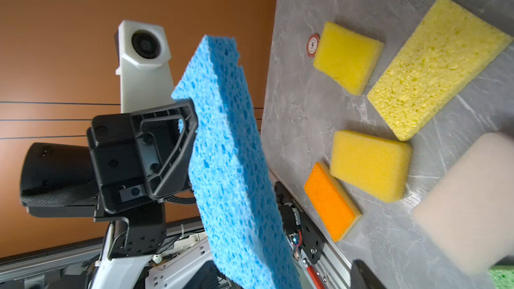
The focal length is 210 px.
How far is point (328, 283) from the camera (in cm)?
41.4
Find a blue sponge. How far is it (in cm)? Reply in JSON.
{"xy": [227, 167], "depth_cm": 11.1}
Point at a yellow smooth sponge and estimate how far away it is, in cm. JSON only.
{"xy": [369, 162], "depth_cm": 28.4}
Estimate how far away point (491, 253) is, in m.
0.183
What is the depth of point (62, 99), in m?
0.461
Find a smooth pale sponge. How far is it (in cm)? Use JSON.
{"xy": [507, 192], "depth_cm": 17.2}
